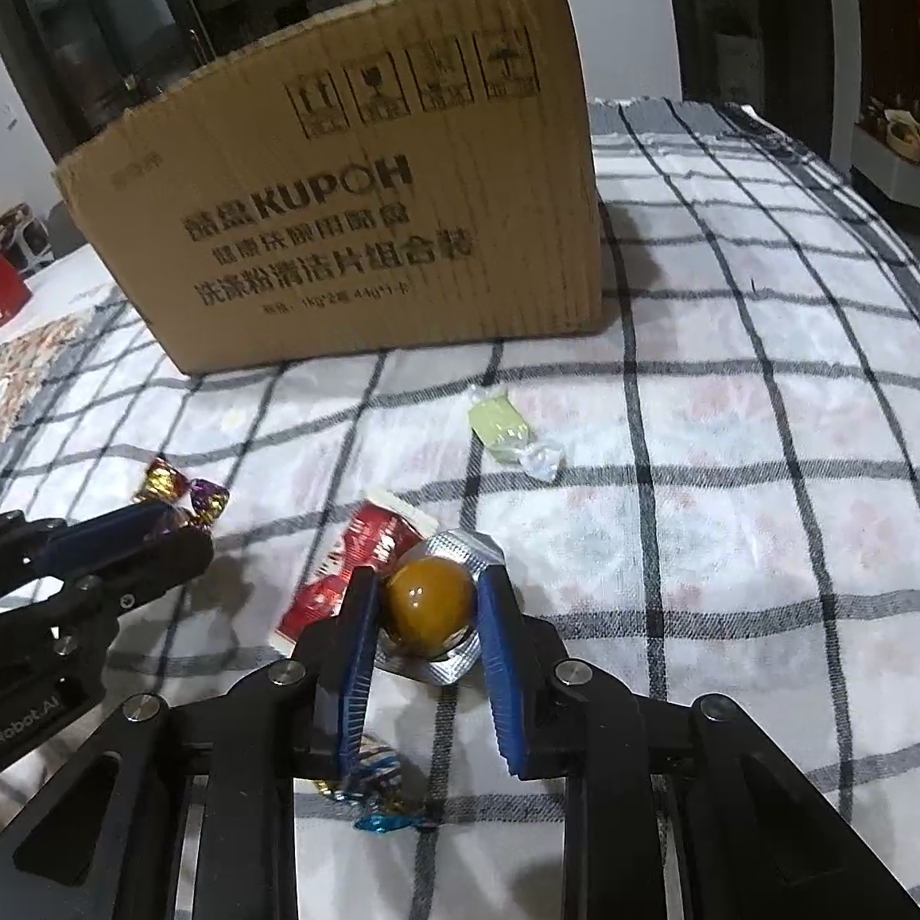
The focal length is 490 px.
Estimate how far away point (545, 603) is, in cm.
14.1
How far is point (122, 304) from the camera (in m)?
0.402
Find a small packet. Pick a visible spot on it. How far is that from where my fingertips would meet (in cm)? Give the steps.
Where the fingertips would meet: at (432, 582), depth ≈ 12.9 cm
Small packet: at (498, 425), depth ≈ 17.6 cm
Forward = object depth − fingertip depth = 17.6 − 12.9 = 4.7 cm
Right of the fingertips ≈ 2.4 cm
Down from the fingertips ≈ -4.4 cm
Straight-line distance = √(forward² + right² + down²) = √(4.7² + 2.4² + (-4.4)²) = 6.9 cm
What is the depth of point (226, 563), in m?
0.180
